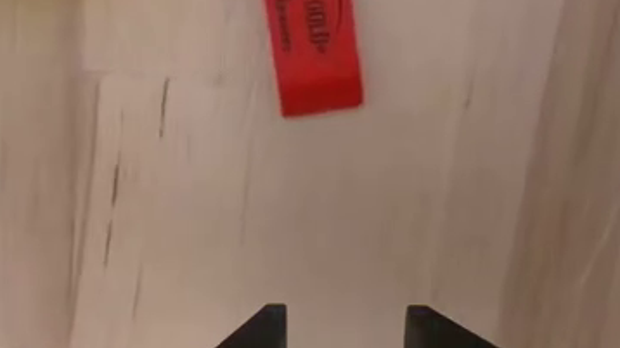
Question: What is the distance between the camera and pixel (148, 298)?
Answer: 13.6 centimetres

Question: i need the depth for pixel (163, 312)
Answer: 13.7 centimetres

Question: From the camera, how far is pixel (129, 260)?
Answer: 13.6 centimetres

Question: Tell me how far into the scene pixel (276, 175) sits, measured from the camera.
Answer: 13.6 centimetres

